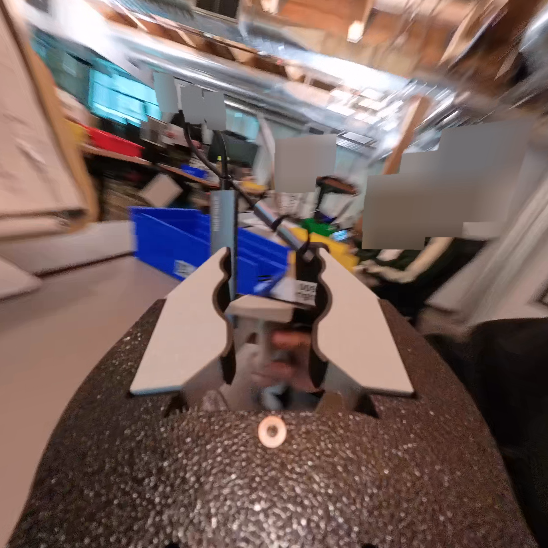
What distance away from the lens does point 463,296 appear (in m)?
3.493

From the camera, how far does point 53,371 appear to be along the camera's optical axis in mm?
225

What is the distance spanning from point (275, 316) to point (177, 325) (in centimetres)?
11.6

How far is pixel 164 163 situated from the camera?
11.061ft

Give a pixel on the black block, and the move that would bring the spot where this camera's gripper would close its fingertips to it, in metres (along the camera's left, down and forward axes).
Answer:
[306, 275], offset (-0.042, 0.017, 0.145)

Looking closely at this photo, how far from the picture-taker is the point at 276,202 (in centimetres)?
156.1

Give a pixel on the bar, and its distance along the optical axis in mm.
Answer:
[224, 219], 165 mm

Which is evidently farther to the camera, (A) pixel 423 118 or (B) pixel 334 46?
(A) pixel 423 118

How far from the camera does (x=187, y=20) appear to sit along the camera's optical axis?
321.9cm

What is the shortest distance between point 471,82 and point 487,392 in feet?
13.320

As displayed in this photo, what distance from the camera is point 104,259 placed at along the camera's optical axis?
0.444 m

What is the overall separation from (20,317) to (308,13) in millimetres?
4730

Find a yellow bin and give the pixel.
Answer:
(341, 255)

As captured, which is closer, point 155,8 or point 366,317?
point 366,317

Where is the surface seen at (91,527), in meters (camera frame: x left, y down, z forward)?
(0.030, 0.042, 0.038)

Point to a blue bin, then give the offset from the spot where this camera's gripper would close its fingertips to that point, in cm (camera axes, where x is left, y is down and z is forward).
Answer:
[166,243], offset (20.4, -4.4, 28.3)

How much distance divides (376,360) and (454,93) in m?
4.127

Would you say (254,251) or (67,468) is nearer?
(67,468)

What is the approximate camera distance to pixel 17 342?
239 mm

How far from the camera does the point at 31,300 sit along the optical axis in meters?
0.295

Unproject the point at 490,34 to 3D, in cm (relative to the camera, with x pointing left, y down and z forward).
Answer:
(-250.9, -277.4, 266.5)
